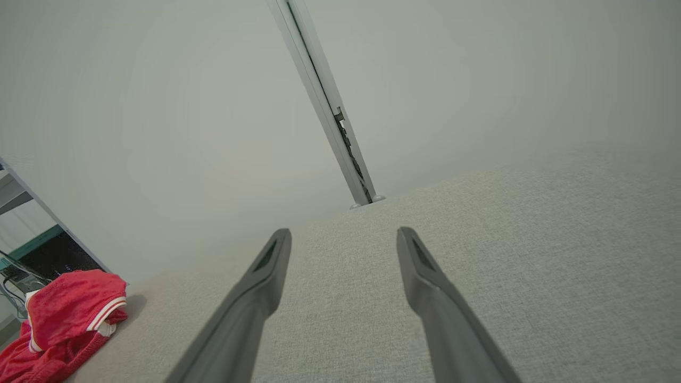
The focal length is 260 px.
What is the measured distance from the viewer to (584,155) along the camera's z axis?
0.307m

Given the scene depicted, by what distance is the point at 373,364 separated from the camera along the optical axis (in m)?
0.194

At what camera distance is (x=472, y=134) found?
52.1cm

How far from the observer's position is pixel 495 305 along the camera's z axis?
0.640ft

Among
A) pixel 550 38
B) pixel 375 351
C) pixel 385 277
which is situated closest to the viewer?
pixel 375 351

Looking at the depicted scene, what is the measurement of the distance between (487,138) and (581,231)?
0.344 meters

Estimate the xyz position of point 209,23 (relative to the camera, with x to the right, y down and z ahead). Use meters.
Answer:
(-0.234, -0.304, 0.463)

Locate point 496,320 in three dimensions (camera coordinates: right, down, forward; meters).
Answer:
(0.115, 0.094, 0.186)

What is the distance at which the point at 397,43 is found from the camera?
46.2cm

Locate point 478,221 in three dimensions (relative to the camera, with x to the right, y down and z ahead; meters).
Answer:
(0.150, 0.032, 0.277)

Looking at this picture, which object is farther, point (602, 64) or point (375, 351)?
point (602, 64)

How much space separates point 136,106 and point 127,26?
15.1 centimetres

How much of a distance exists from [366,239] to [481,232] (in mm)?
127

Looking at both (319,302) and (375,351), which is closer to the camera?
(375,351)

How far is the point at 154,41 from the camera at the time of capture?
0.483m

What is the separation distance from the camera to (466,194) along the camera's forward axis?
32.5 centimetres

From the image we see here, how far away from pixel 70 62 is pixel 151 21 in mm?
220

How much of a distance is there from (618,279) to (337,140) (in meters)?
0.455

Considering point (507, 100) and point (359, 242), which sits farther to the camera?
point (507, 100)

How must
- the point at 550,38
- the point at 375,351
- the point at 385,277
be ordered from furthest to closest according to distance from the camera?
the point at 550,38 → the point at 385,277 → the point at 375,351

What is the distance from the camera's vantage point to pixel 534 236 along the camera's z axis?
0.770 ft

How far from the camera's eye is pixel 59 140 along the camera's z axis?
0.596m

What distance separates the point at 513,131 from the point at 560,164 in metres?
0.235
